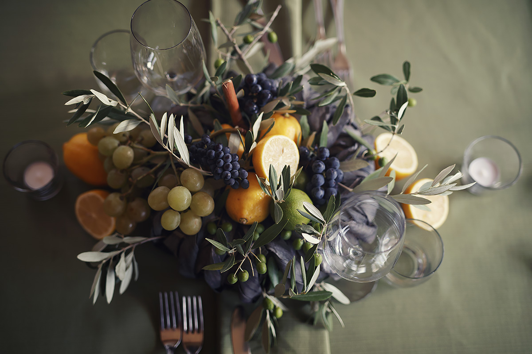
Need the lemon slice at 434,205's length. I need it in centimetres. ~6.5 centimetres
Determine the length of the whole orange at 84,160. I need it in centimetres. ~6.9 centimetres
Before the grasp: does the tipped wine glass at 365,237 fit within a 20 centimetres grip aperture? yes
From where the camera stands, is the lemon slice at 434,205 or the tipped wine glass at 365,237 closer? the tipped wine glass
